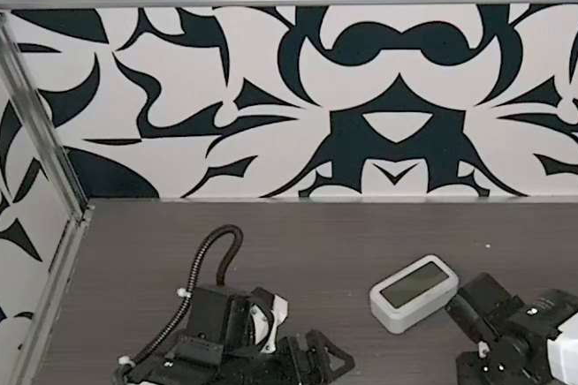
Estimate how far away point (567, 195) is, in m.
1.276
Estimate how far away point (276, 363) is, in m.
0.765
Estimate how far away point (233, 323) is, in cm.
69.9
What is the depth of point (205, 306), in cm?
68.1
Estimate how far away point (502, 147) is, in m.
1.199
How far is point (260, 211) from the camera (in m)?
1.270
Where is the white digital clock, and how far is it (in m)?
(417, 290), 1.047 m
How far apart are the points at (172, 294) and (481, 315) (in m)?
0.325
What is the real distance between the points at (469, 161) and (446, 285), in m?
0.281
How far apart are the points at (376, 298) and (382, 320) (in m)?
0.035
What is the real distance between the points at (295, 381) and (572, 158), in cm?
73.1
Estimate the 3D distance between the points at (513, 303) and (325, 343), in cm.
22.3
